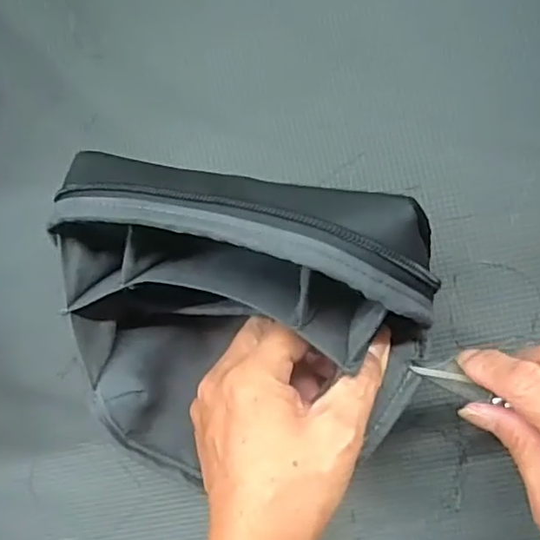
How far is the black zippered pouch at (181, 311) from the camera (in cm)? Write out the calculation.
Opposite edges: (62, 311), (432, 311)
True span ≈ 16.4 cm
Span in the image = 432 − 62 = 370 px
Focal length ≈ 600 px
Depth = focal length × true span ÷ span in the image = 600 × 16.4 ÷ 370 = 26.6 cm
